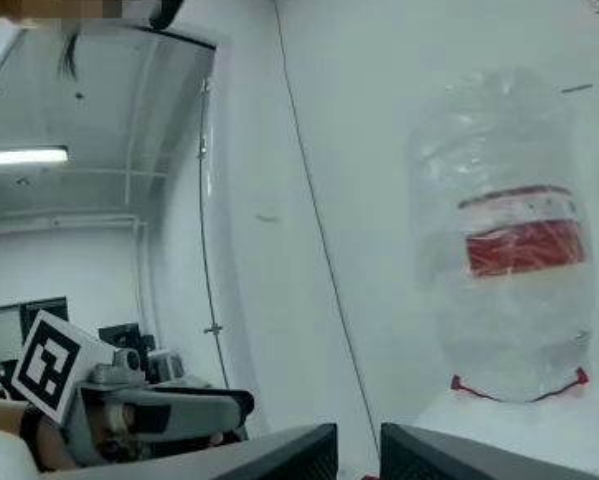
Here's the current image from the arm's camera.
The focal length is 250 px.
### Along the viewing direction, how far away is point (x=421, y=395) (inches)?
19.6

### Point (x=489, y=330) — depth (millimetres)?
229

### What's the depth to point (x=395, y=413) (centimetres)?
55.3

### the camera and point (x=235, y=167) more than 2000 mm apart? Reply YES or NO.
NO

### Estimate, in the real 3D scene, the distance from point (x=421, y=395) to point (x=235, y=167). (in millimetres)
1017

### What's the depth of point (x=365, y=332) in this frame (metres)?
0.669

